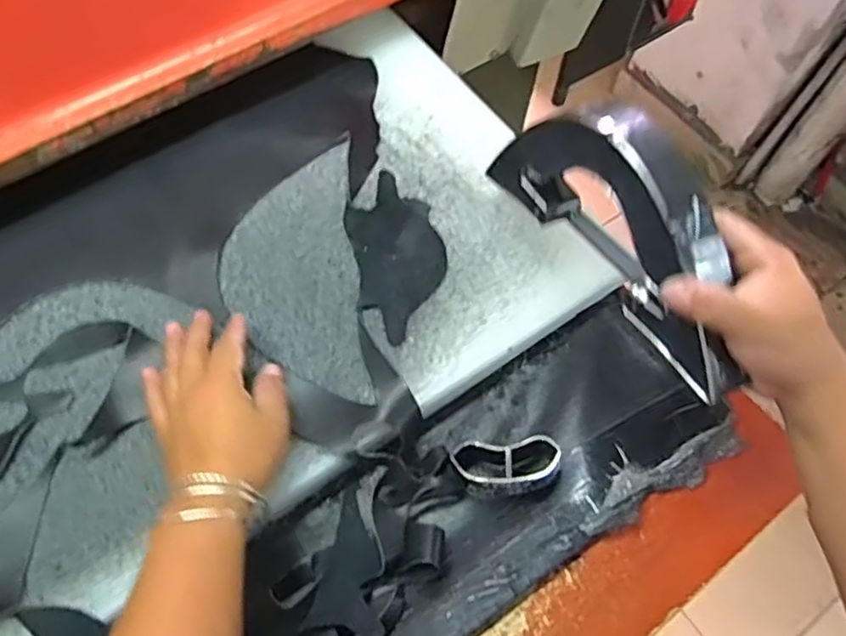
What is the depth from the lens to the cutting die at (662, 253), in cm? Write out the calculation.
Edge pixels: (515, 138), (746, 382)
Physical size parallel to the image plane: about 22.1 cm
Size in pixels = sqrt((746 - 515)^2 + (382 - 138)^2) = 336 px
Focal length: about 680 px
Depth = focal length * physical size / size in pixels = 680 * 22.1 / 336 = 44.7 cm
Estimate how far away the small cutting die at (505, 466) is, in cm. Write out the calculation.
Edge pixels: (450, 462), (561, 451)
Physical size parallel to the image plane: about 8.3 cm
Size in pixels = sqrt((561 - 450)^2 + (462 - 451)^2) = 112 px
Depth = focal length * physical size / size in pixels = 680 * 8.3 / 112 = 50.4 cm
